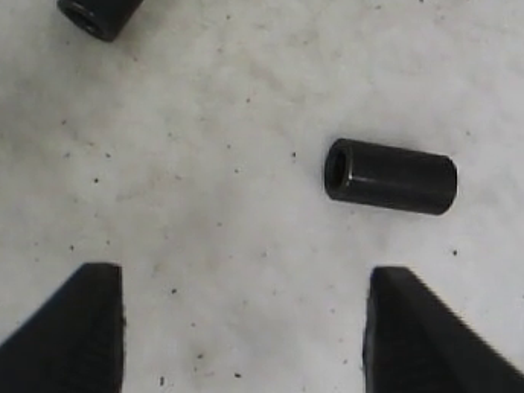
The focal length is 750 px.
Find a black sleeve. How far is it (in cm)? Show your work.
Position in the image: (390, 177)
Edge pixels: (325, 167), (456, 187)
Apparent span = √((456 − 325)² + (187 − 167)²) = 133 px
Physical span ≈ 3.7 cm
Depth = focal length × physical span / apparent span = 750 × 3.7 / 133 = 20.9 cm
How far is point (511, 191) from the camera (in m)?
0.23
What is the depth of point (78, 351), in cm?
9.1
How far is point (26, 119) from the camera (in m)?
0.20
